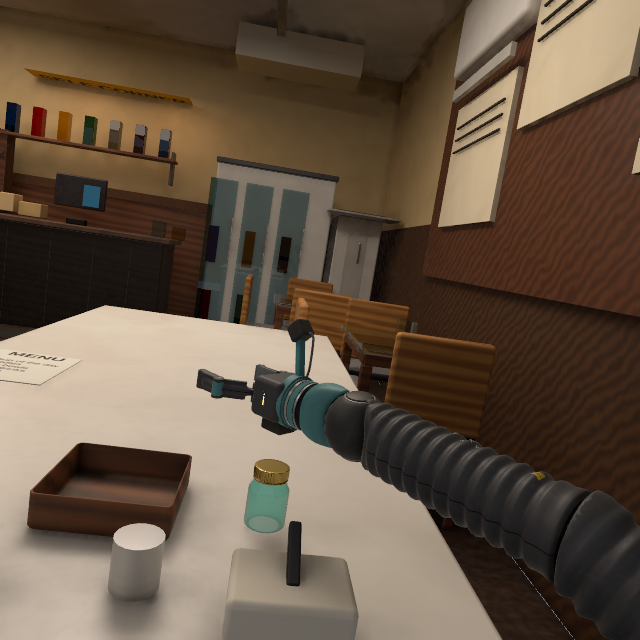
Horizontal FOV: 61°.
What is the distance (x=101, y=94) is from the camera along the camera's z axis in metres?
5.904

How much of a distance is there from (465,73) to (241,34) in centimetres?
246.1

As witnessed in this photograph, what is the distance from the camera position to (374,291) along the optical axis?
609.1 centimetres

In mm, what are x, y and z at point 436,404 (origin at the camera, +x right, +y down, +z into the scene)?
(498, 361, 2303)

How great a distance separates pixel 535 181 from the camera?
2477 millimetres

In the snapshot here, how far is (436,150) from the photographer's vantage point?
4365mm

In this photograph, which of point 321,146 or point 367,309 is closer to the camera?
point 367,309

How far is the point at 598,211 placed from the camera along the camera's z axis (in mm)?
1953

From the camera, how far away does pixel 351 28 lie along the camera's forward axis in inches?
193.39

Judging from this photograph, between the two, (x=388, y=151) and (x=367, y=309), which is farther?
(x=388, y=151)

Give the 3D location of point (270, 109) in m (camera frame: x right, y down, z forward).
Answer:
(-0.558, -2.374, 6.070)

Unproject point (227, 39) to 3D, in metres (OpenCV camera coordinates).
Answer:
(-0.972, -2.949, 5.659)

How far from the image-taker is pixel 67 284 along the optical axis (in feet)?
17.120

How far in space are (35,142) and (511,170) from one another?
531.4 centimetres

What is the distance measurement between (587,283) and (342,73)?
12.923ft

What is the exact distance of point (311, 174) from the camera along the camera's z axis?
203.91 inches

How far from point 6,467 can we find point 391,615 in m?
0.620

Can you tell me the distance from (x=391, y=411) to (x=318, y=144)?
5.968 metres

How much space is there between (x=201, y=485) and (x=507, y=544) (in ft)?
1.836

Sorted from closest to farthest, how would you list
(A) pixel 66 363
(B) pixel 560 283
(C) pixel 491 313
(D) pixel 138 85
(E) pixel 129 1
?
(A) pixel 66 363
(B) pixel 560 283
(C) pixel 491 313
(E) pixel 129 1
(D) pixel 138 85

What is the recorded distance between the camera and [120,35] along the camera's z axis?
5.840 metres

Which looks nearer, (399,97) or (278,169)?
(278,169)

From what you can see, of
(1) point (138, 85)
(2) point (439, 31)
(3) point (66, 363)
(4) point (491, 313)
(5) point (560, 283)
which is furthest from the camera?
(1) point (138, 85)
